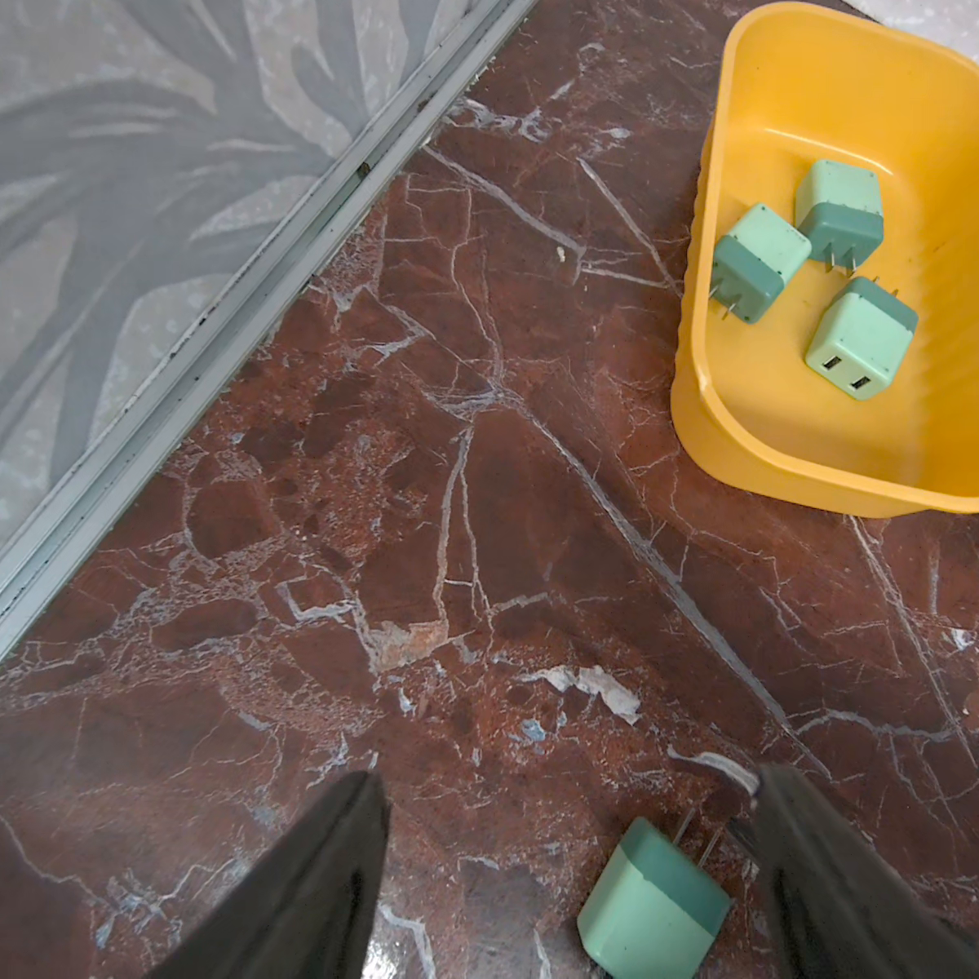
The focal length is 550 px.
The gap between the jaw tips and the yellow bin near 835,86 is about 37.4 cm.
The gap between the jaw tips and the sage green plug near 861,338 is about 26.6 cm.
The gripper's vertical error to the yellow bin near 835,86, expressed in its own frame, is 13.7 cm up.
